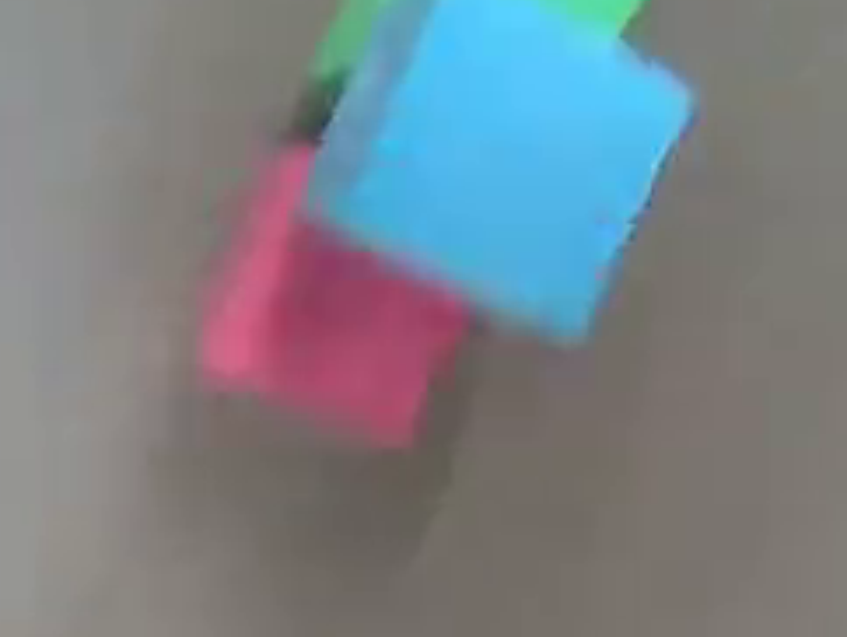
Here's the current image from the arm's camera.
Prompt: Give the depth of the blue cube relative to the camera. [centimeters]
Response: 29.2 cm.

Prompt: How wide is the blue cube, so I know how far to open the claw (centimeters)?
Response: 7.3 cm.

